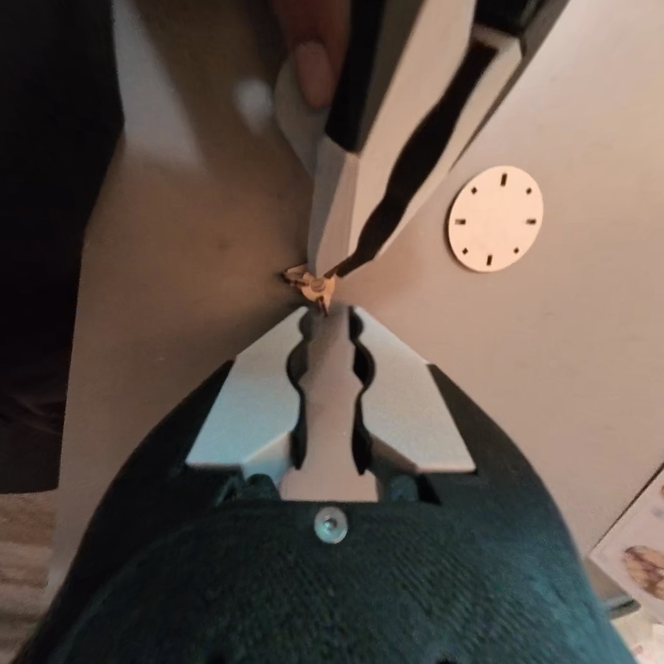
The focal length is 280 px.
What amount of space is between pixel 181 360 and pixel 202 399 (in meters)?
0.096

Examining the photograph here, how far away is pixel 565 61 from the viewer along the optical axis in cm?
13.3

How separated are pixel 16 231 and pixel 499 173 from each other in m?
0.224

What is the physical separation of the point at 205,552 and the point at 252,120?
158 millimetres

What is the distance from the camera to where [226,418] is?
0.242ft

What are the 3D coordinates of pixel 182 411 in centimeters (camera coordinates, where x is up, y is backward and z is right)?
(-2.2, -7.6, -4.1)

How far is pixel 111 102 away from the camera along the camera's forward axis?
0.117 metres

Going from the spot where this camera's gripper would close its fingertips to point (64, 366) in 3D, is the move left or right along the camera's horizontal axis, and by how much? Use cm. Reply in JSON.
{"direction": "left", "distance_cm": 15.6}

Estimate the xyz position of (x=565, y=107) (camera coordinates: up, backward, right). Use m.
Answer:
(0.112, -0.139, 0.117)

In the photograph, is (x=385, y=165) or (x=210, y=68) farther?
(x=210, y=68)

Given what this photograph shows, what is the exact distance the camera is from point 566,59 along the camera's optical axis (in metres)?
0.133

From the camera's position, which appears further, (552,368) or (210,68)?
(552,368)

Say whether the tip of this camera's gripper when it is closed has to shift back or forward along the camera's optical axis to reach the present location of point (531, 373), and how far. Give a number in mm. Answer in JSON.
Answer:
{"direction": "forward", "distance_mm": 38}

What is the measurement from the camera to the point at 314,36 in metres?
0.079

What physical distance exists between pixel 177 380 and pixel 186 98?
5.57 inches

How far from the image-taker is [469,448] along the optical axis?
0.067 metres

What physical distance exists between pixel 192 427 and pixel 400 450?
53 millimetres

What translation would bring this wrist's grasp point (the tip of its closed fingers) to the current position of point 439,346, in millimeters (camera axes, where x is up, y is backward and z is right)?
(-24, -24, 68)

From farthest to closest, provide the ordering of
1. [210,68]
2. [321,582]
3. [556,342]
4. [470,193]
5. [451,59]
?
[556,342] > [470,193] > [210,68] > [451,59] > [321,582]

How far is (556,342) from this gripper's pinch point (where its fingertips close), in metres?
0.153

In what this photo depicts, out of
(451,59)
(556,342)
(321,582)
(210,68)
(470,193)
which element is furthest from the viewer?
(556,342)

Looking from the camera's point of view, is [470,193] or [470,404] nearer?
[470,404]

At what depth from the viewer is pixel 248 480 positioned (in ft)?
0.204

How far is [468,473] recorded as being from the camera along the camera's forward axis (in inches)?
2.45

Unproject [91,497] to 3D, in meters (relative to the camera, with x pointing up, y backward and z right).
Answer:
(-0.111, -0.186, -0.160)

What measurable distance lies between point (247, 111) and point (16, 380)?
20.7 centimetres

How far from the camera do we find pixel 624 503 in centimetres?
24.5
